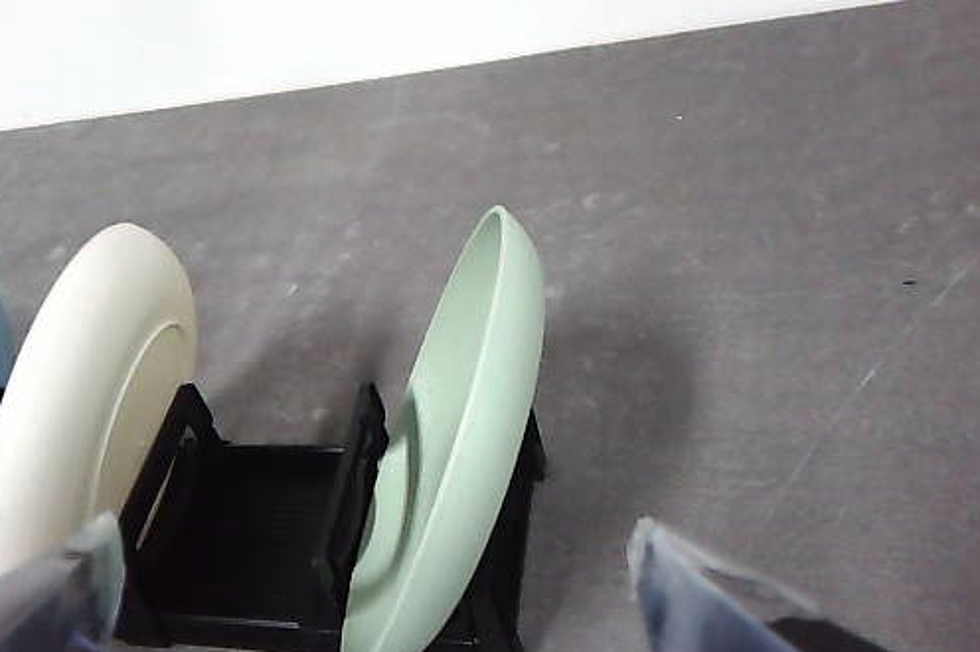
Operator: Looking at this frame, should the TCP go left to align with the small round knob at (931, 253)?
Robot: no small round knob in view
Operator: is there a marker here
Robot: no
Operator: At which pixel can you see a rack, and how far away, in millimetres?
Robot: (249, 566), 465 millimetres
